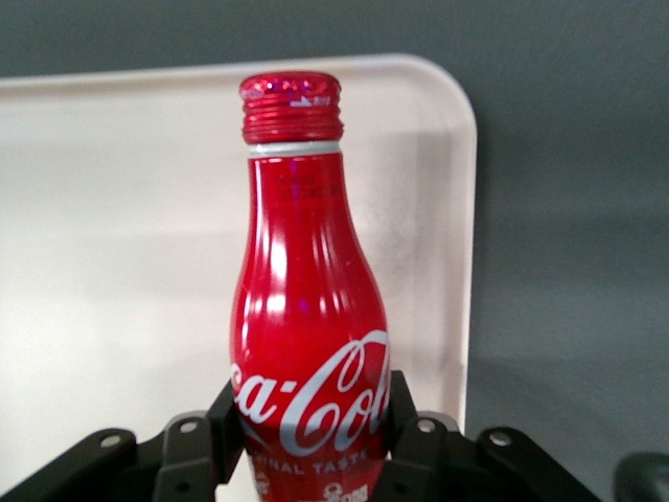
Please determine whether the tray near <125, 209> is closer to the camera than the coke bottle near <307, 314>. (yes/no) no
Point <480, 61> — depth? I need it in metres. 0.178 metres
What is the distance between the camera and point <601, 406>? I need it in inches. 7.2 inches
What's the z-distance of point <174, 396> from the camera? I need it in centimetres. 21.7 centimetres
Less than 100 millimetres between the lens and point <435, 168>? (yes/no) no
